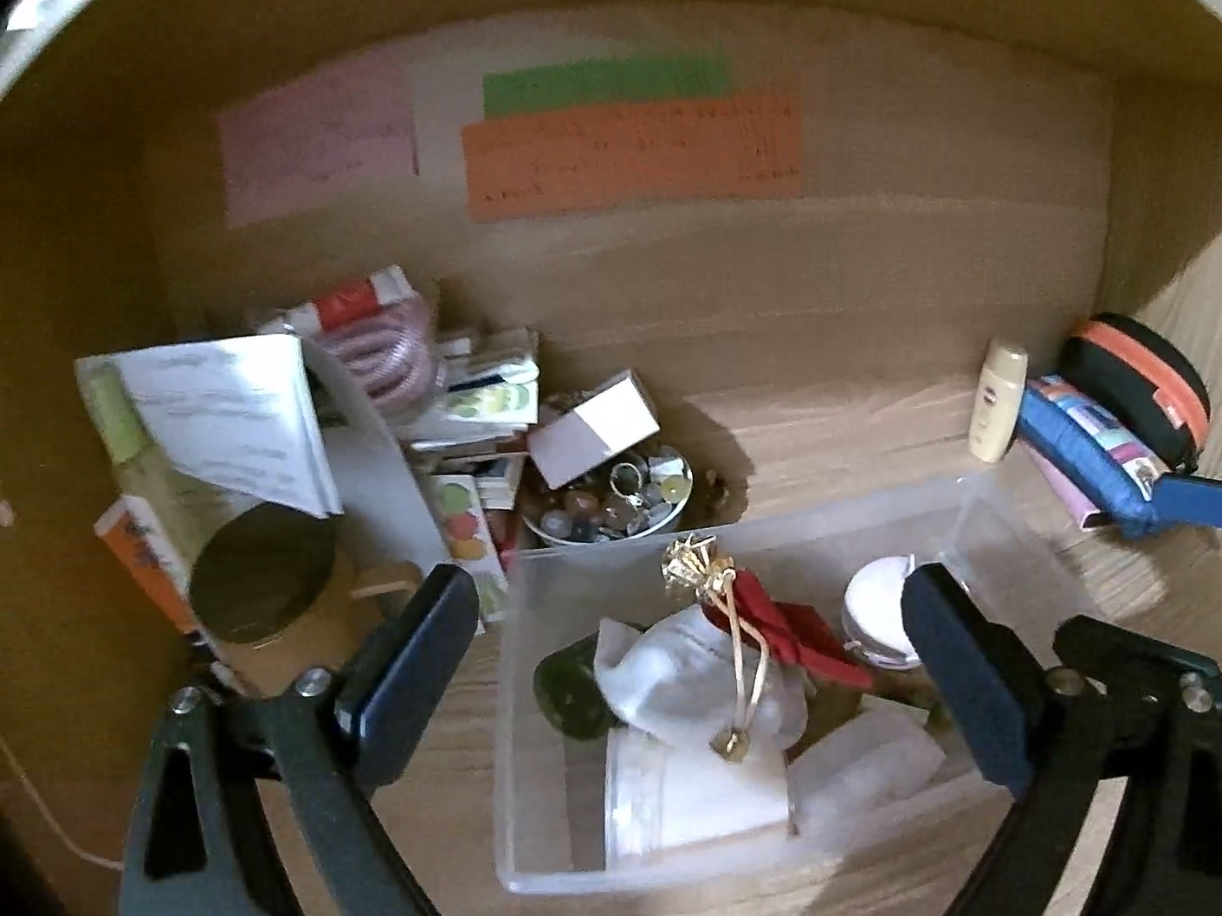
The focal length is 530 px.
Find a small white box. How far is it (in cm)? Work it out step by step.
Position in the image: (591, 423)
Edges: (534, 463), (646, 398)
Size in pixels = sqrt((646 - 534)**2 + (463 - 398)**2) = 129 px
Real size ~ 7.3 cm
Depth = focal length * real size / size in pixels = 530 * 7.3 / 129 = 30.0 cm
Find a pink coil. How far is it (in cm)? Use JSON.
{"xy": [380, 355], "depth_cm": 22.7}
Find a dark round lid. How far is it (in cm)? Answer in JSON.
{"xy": [258, 580], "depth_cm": 16.9}
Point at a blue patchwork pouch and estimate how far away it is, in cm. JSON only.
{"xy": [1097, 441], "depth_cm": 31.0}
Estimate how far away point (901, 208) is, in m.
0.331
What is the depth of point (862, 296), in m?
0.359
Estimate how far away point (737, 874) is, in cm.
14.6
